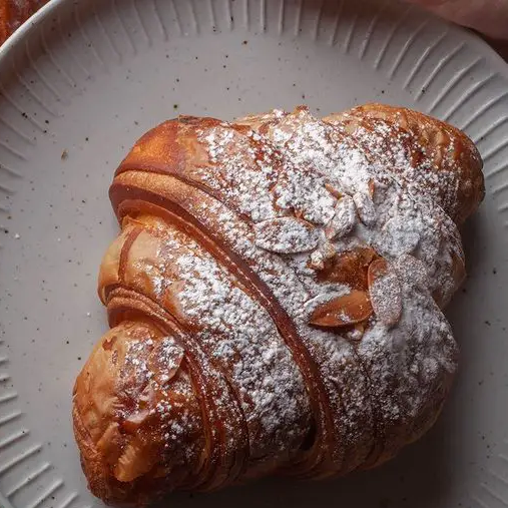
Operator: Quick check: width of the flaky croissant seen at <275, 300>?
A) 5 inches B) 8 inches C) 2 inches D) 3 inches
Robot: A
Operator: Camera-to-flaky croissant seen at <275, 300> range?
A) 32 inches B) 7 inches C) 15 inches D) 3 inches
Robot: C
